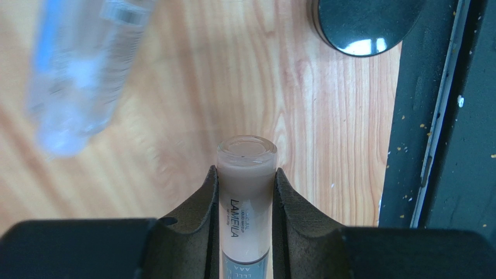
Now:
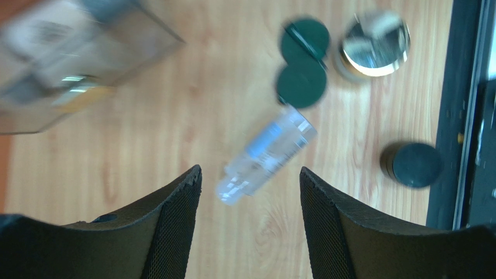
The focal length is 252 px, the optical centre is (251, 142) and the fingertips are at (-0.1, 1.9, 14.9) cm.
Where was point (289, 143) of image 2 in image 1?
[97, 22]
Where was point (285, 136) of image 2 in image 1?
[82, 11]
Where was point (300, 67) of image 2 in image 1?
out of view
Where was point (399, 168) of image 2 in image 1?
[332, 19]
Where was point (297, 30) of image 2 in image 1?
out of view
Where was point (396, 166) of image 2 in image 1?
[326, 16]
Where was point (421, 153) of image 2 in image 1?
out of view
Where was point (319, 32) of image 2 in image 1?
out of view
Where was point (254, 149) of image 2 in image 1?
[39, 55]
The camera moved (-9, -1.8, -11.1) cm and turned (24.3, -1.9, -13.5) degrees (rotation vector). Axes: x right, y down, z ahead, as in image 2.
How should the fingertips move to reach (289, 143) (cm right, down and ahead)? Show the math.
In image 1: (97, 22)
Lens distortion: small
With the camera's turn undone = (97, 22) rotated by (-24.3, 1.9, 13.5) degrees = (142, 111)
Shift in x = 142 - 289 = -147 px
Pixels from centre = 142 - 251 = -109 px
Depth = (focal length × move right - pixels from centre × move ahead) / shift = (252 × (-9) - (-109) × (-11.1)) / (-147) = (-2268 - 1209.9) / (-147) = -3477.9 / (-147) = 23.7 cm
Right of the camera = (x - centre x) × depth / focal length = (289 - 251) × 23.7 / 252 = 3.6 cm
Down from the camera = (y - centre y) × depth / focal length = (143 - 142) × 23.7 / 252 = 0.1 cm
Offset = (right, down, depth) - fingertips = (3.6, 0.1, 23.7) - (-0.1, 1.9, 14.9) = (3.7, -1.8, 8.8) cm
Between the fingers? no
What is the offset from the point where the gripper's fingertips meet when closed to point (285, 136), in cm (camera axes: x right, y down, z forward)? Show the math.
In image 1: (82, 11)
Lens distortion: small
With the camera's turn undone = (82, 11) rotated by (-24.3, 1.9, 13.5) degrees = (134, 100)
Shift in x = 134 - 285 = -151 px
Pixels from centre = 134 - 251 = -117 px
Depth = (focal length × move right - pixels from centre × move ahead) / shift = (252 × (-9) - (-117) × (-11.1)) / (-151) = (-2268 - 1298.7) / (-151) = -3566.7 / (-151) = 23.6 cm
Right of the camera = (x - centre x) × depth / focal length = (285 - 251) × 23.6 / 252 = 3.2 cm
Down from the camera = (y - centre y) × depth / focal length = (136 - 142) × 23.6 / 252 = -0.6 cm
Offset = (right, down, depth) - fingertips = (3.2, -0.6, 23.6) - (-0.1, 1.9, 14.9) = (3.3, -2.5, 8.7) cm
Between the fingers? no
